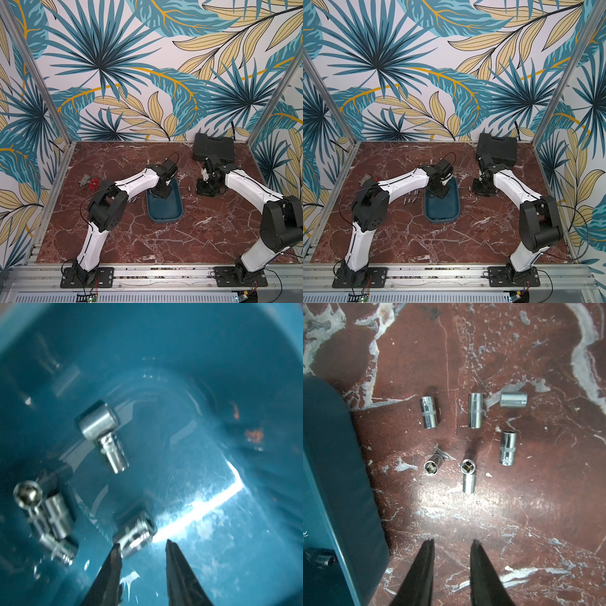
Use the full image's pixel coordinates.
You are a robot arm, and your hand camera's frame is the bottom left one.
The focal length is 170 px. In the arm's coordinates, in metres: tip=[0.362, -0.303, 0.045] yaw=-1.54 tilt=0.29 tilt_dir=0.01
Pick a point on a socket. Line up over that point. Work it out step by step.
Socket: at (135, 535)
Where the gripper would land: (144, 534)
Offset right in the picture ~ -0.006 m
Offset up in the picture ~ -0.002 m
Picture right, in the arm's axes = (cos(yaw), sin(yaw)) = (cos(-1.54), sin(-1.54)) = (0.031, -1.000)
Picture up, in the arm's axes = (-sin(yaw), cos(yaw)) = (1.000, 0.031)
Move = offset right * picture right + offset up * picture up = -0.006 * (0.031, -1.000) + (-0.002) * (1.000, 0.031) = (-0.002, 0.006) m
New position = tip + move = (0.362, -0.303) + (-0.002, 0.006) = (0.360, -0.297) m
Distance to move = sqrt((-0.002)**2 + 0.006**2) = 0.006 m
Already lined up (within 0.02 m)? 0.006 < 0.02, so yes
